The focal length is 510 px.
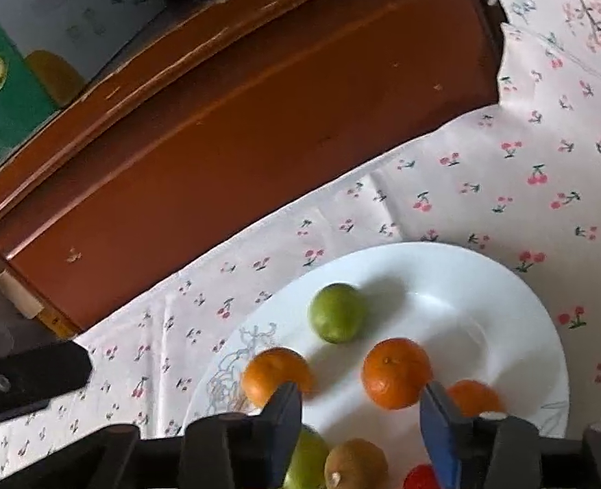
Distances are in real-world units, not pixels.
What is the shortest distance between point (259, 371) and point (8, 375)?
0.134 meters

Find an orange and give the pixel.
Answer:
(277, 375)

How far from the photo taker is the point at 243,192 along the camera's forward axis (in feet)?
1.288

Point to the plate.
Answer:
(507, 306)

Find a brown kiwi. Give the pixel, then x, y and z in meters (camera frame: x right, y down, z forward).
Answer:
(356,474), at (0.021, 0.092, 0.190)

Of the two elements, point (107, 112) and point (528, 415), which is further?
point (107, 112)

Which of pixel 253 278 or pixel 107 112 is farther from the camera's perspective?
pixel 253 278

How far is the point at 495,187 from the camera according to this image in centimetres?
30.4

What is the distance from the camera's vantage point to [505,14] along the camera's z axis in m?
0.325

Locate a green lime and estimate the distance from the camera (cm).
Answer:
[337, 313], 26.8 cm

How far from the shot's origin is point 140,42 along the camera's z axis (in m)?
0.355

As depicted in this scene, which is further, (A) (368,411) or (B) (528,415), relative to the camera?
(A) (368,411)

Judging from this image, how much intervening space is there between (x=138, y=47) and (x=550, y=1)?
0.271m

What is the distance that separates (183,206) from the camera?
391 millimetres

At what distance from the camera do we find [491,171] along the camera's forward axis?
31.6 centimetres

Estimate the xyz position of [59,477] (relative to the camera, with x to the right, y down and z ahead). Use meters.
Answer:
(-0.041, 0.037, 0.071)

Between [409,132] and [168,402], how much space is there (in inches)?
10.30

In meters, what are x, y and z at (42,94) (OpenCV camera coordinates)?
(-0.179, -0.104, 0.310)

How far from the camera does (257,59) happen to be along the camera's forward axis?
12.91 inches

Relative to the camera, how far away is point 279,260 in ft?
1.196

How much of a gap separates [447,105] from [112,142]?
0.249m
